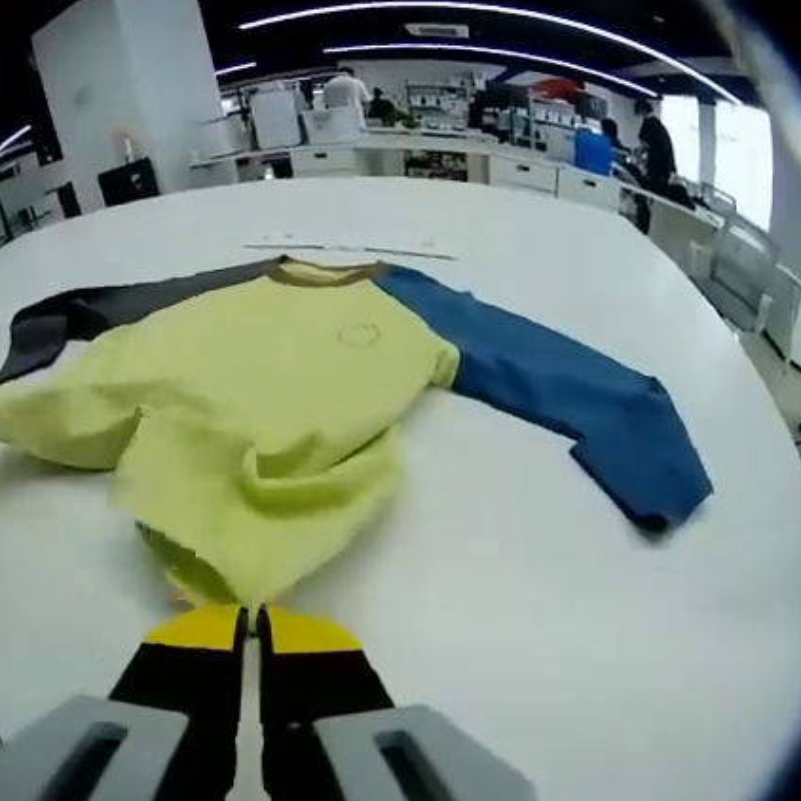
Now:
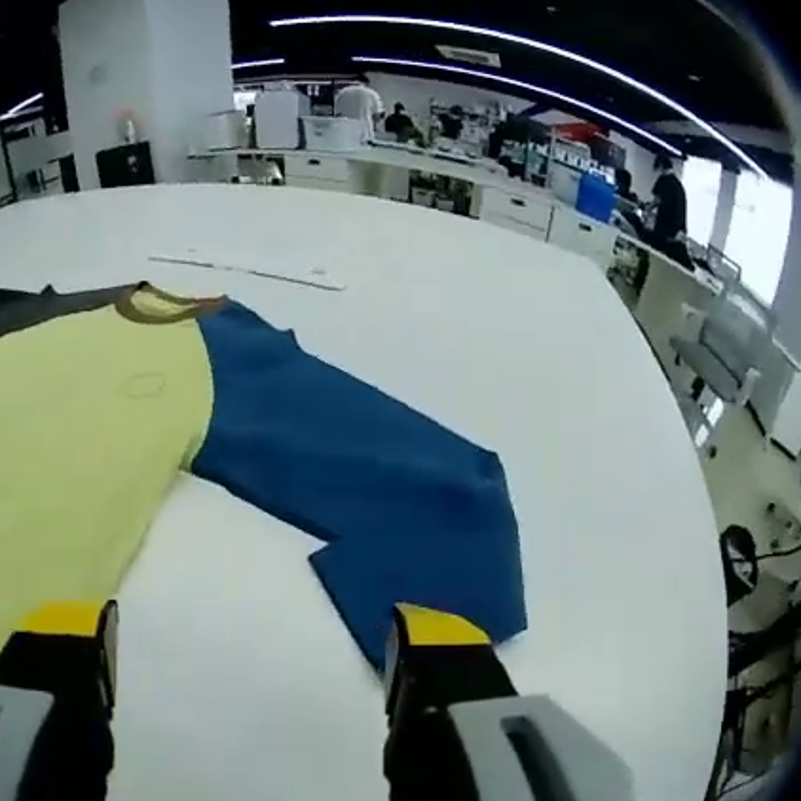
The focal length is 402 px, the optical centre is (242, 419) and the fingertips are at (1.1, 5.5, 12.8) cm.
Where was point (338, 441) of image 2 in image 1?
[550, 366]
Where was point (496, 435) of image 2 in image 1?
[643, 363]
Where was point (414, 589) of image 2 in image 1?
[649, 469]
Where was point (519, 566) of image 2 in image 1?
[695, 453]
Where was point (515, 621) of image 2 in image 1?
[704, 489]
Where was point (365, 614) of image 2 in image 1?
[629, 491]
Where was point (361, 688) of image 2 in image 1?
[638, 541]
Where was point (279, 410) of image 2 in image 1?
[495, 345]
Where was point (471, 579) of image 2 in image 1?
[676, 461]
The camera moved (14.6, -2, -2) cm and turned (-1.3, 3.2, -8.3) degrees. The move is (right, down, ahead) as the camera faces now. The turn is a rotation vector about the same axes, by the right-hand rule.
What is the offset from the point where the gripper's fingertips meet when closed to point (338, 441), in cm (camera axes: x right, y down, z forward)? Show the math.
In image 1: (550, 366)
Lens distortion: too large to triangulate
Depth by eye ≈ 25.0 cm
Right of the camera = (x - centre x) * depth / focal length = (338 - 242) * 25.0 / 402 = 6.0 cm
Down from the camera = (y - centre y) * depth / focal length = (441 - 419) * 25.0 / 402 = 1.4 cm
Offset = (right, down, depth) - fingertips = (6.0, 1.4, 25.0) - (1.1, 5.5, 12.8) = (4.9, -4.1, 12.2) cm
Would the fingertips close on that exact spot? no
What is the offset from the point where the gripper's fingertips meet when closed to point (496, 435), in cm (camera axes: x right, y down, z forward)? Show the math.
In image 1: (643, 363)
Lens distortion: too large to triangulate
Depth by eye ≈ 25.0 cm
Right of the camera ≈ 18.4 cm
Down from the camera ≈ 1.2 cm
Offset = (right, down, depth) - fingertips = (18.4, 1.2, 25.0) - (1.1, 5.5, 12.8) = (17.3, -4.3, 12.2) cm
Would the fingertips close on that exact spot? no
